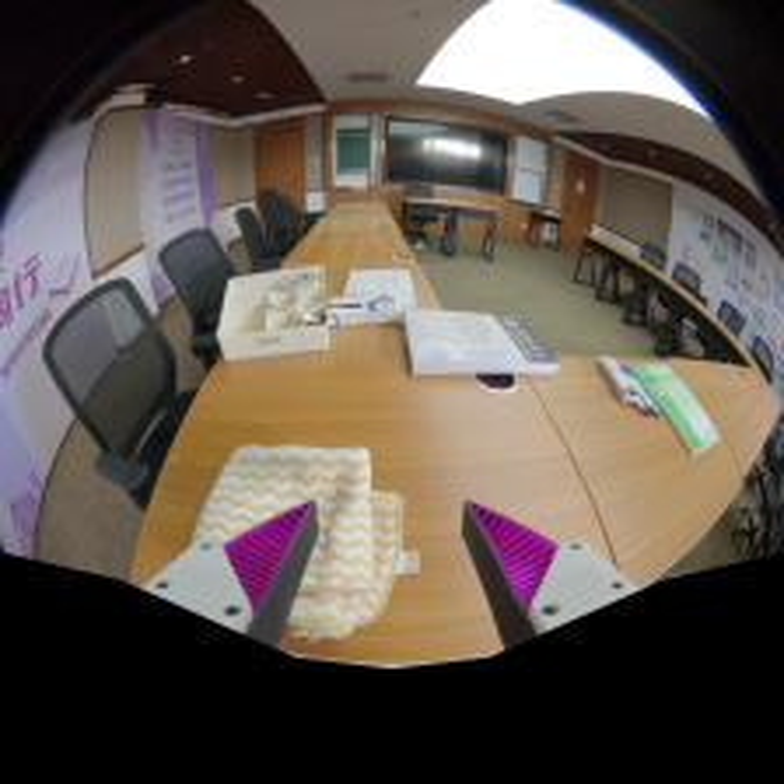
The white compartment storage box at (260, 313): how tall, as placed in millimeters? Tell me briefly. Its top is 108 mm up.
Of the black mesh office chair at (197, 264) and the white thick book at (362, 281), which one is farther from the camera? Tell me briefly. The more distant is the black mesh office chair.
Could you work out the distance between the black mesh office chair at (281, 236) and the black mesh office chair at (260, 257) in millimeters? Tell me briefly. The distance is about 659 mm.
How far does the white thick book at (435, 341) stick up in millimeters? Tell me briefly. I'd say 26 mm.
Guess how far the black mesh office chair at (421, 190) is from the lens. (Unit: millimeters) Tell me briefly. 4038 mm from the camera.
